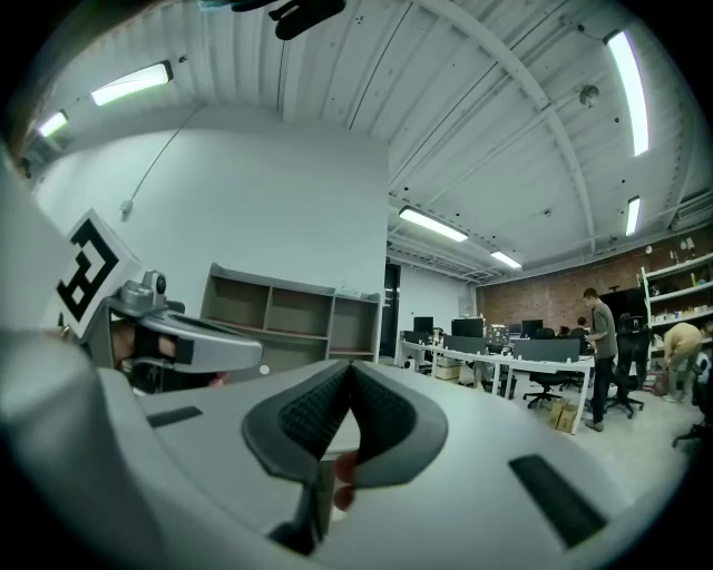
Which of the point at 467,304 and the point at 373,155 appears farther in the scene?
the point at 467,304

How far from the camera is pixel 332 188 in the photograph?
107.6cm

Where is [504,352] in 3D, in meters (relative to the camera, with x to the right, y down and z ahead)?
(1.994, 0.964, 1.724)

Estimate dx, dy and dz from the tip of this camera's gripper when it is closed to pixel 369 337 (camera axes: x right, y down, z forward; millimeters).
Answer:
(80, 273, 823)

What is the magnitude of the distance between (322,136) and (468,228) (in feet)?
9.124

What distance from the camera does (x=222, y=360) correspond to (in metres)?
0.102

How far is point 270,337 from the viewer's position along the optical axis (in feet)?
2.586

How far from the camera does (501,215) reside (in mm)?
2080

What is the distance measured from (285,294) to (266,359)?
14.13 inches

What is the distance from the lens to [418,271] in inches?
172.32

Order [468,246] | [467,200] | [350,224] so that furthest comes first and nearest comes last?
[468,246] > [467,200] > [350,224]

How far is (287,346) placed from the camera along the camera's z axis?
0.815m

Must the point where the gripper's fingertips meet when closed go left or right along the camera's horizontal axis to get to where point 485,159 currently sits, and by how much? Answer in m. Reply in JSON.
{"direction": "right", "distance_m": 1.272}

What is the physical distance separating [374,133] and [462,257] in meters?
3.341

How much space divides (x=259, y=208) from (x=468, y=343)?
2961mm

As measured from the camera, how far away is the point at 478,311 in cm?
431.5

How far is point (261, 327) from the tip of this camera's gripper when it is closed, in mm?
843

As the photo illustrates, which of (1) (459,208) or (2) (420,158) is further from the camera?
(1) (459,208)

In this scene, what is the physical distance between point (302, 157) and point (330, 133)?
0.450m

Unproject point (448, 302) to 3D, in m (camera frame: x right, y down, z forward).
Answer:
(2.629, 0.603, 4.419)

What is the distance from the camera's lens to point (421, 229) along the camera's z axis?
2.931 meters

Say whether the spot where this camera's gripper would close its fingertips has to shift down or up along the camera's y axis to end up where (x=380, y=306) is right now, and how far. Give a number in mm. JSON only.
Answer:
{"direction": "down", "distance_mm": 87}

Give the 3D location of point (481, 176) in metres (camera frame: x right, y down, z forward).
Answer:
(1.519, -1.274, 1.548)

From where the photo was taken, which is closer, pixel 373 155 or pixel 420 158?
pixel 373 155

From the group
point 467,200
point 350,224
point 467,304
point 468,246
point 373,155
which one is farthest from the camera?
point 467,304

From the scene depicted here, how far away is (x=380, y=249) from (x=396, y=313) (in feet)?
10.510

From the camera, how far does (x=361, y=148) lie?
126.2 centimetres
